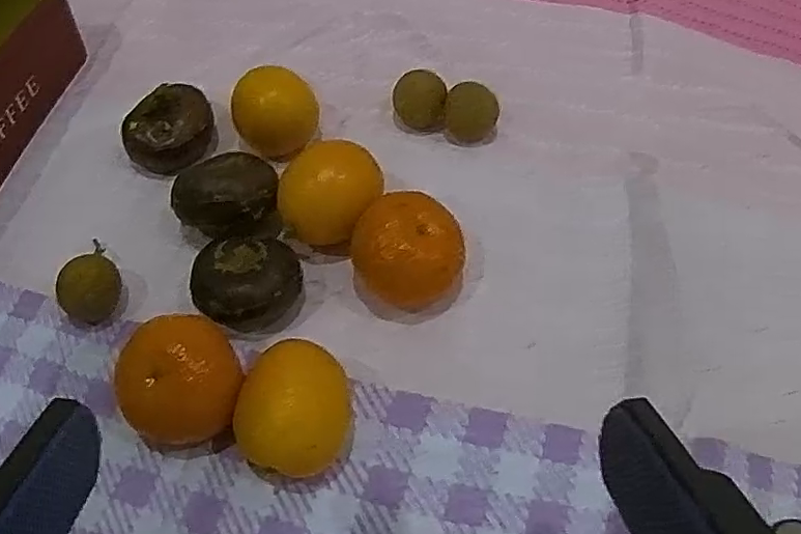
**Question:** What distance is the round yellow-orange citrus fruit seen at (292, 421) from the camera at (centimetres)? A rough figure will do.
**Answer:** About 17 centimetres from the camera.

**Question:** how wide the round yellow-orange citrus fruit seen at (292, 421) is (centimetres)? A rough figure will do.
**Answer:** That'd be about 3 centimetres.

